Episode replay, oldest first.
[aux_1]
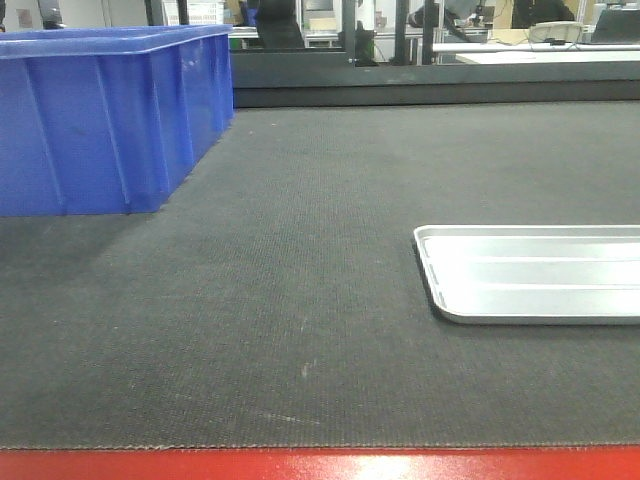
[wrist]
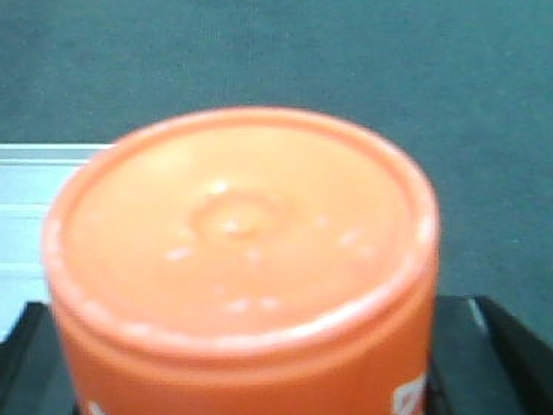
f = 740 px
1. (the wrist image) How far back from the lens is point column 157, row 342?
I'd estimate 0.071 m.
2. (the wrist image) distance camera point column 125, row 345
Somewhere near 0.071 m.
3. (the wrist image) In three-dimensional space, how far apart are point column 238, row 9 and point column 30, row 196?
It comes to 0.244 m.
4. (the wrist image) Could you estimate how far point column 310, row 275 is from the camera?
It's roughly 0.077 m from the lens.
